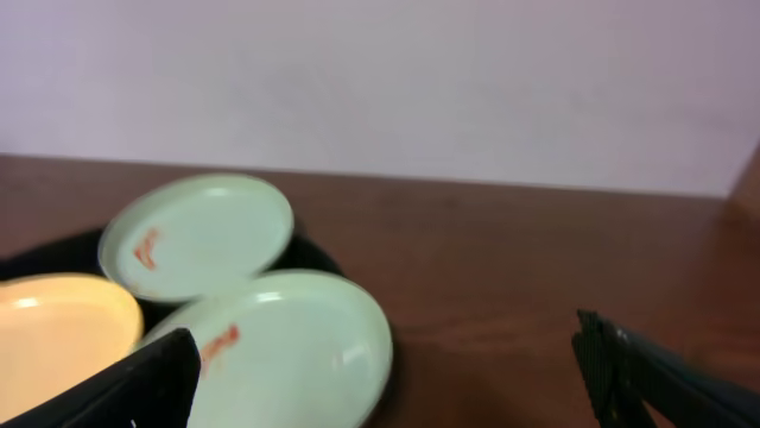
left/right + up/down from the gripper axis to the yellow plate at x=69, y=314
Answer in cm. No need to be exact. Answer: 26 centimetres left, 14 centimetres down
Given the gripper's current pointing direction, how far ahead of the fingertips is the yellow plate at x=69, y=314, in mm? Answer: approx. 186 millimetres
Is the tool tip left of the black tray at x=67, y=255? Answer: no
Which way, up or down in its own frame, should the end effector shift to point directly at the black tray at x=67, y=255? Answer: down
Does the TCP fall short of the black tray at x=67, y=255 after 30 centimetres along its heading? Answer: no
